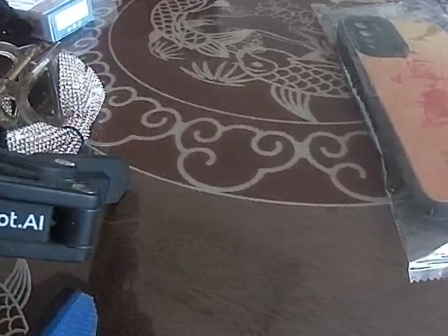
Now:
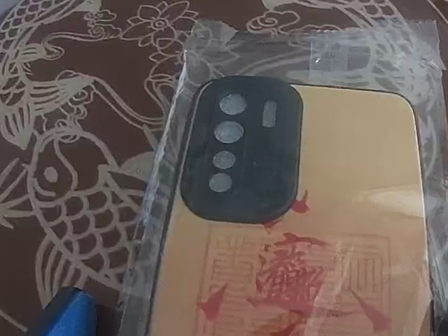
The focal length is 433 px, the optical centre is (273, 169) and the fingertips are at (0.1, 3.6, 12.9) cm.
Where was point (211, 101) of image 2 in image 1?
[351, 24]
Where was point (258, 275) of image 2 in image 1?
[410, 70]
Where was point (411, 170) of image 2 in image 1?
out of view
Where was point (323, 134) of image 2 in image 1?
[405, 34]
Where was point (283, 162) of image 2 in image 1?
[396, 40]
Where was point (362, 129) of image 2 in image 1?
[422, 30]
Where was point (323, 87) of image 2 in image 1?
[396, 19]
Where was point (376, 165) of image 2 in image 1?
[437, 41]
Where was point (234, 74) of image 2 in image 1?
[349, 18]
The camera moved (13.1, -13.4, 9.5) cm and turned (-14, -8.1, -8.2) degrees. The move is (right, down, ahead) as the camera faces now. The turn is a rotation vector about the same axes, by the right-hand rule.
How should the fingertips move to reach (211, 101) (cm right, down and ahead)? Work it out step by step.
In image 1: (351, 24)
Lens distortion: small
With the camera's turn undone = (351, 24) rotated by (14, 8.1, 8.2) degrees = (463, -96)
Disparity in x = 463 − 211 = 252 px
Pixels from centre = 463 − 273 = 190 px
Depth = (focal length × move right − pixels from centre × move ahead) / disparity = (433 × 13.1 − 190 × 9.5) / 252 = (5672.3 − 1805) / 252 = 3867.3 / 252 = 15.3 cm
Right of the camera = (x − centre x) × depth / focal length = (211 − 273) × 15.3 / 433 = -2.2 cm
Down from the camera = (y − centre y) × depth / focal length = (101 − 169) × 15.3 / 433 = -2.4 cm
From the fingertips = (right, down, depth) − fingertips = (-2.2, -2.4, 15.3) − (0.1, 3.6, 12.9) = (-2.3, -6.0, 2.4) cm
Between the fingers? no
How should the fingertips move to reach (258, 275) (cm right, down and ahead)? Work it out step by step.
In image 1: (410, 70)
Lens distortion: significant, but it mostly cancels in the depth
With the camera's turn undone = (410, 70) rotated by (14, 8.1, 8.2) degrees = (521, -31)
Disparity in y = -31 − 275 = -306 px
Pixels from centre = -31 − 169 = -200 px
Depth = (focal length × move down − pixels from centre × move ahead) / disparity = (433 × (-13.4) − (-200) × 9.5) / (-306) = (-5802.2 − (-1900)) / (-306) = -3902.2 / (-306) = 12.8 cm
Right of the camera = (x − centre x) × depth / focal length = (258 − 273) × 12.8 / 433 = -0.4 cm
Down from the camera = (y − centre y) × depth / focal length = (275 − 169) × 12.8 / 433 = 3.1 cm
From the fingertips = (right, down, depth) − fingertips = (-0.4, 3.1, 12.8) − (0.1, 3.6, 12.9) = (-0.5, -0.5, -0.1) cm
Between the fingers? yes
